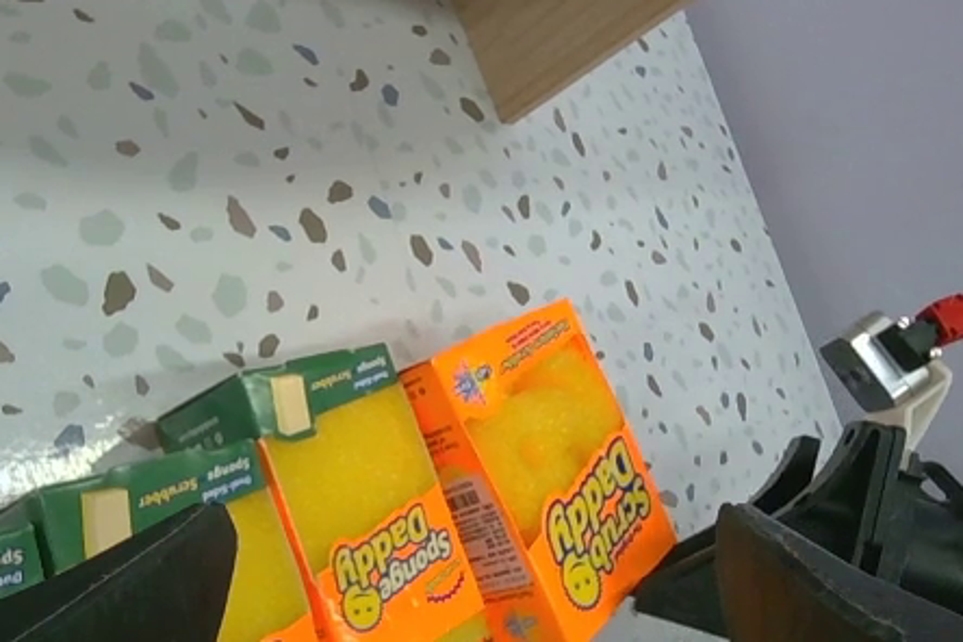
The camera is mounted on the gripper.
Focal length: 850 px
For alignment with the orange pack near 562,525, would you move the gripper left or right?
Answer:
right
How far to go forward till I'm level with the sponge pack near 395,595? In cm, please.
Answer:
6.4 cm
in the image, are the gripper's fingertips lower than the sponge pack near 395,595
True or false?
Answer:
false
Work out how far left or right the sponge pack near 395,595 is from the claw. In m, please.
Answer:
left 0.035 m
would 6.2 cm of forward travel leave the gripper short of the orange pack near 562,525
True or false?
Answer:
true
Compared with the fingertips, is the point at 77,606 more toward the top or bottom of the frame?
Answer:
bottom
